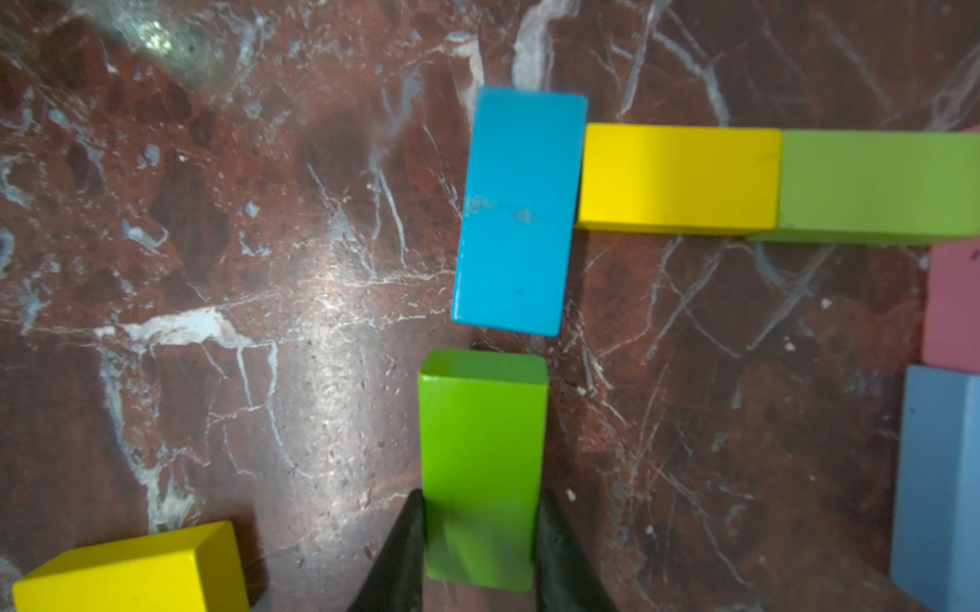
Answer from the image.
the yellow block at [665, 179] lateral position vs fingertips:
2 inches right
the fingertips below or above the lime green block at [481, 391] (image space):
Below
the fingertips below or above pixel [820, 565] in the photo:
Above
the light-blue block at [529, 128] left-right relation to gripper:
Right
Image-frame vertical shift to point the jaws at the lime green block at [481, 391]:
Up
